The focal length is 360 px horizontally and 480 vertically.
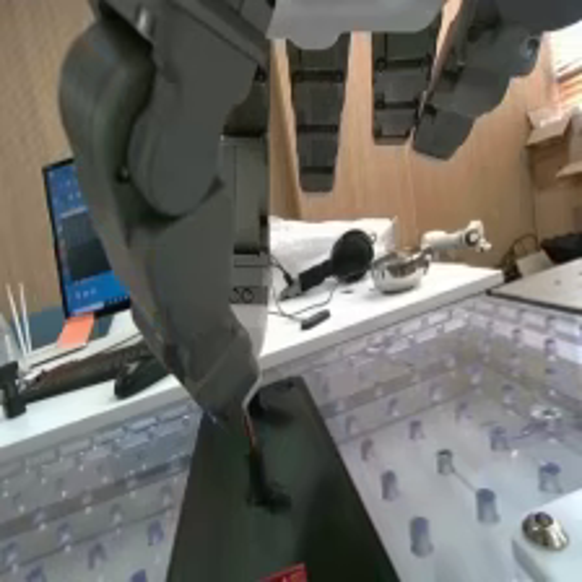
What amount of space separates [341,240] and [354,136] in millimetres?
1750

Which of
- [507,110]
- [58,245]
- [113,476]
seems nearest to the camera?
[113,476]

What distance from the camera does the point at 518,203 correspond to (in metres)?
2.783

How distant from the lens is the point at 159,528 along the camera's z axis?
155 millimetres

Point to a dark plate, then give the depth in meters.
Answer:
(300,455), 0.157 meters

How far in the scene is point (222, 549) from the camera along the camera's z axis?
0.394 ft

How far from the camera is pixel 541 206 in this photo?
2.762 m

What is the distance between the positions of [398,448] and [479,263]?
115.74 inches

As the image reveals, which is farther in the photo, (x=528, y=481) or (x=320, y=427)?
(x=320, y=427)

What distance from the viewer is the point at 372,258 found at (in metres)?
0.900

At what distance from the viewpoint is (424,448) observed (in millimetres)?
155

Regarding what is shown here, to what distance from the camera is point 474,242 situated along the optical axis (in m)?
2.416

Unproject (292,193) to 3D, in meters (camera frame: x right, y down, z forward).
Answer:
(-0.019, -0.512, 2.523)

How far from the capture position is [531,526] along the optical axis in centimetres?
9.4

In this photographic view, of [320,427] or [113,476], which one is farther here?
[113,476]

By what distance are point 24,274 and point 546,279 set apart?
295.5 centimetres

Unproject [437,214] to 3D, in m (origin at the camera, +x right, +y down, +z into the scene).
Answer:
(1.065, -0.423, 2.648)

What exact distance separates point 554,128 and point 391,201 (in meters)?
1.243
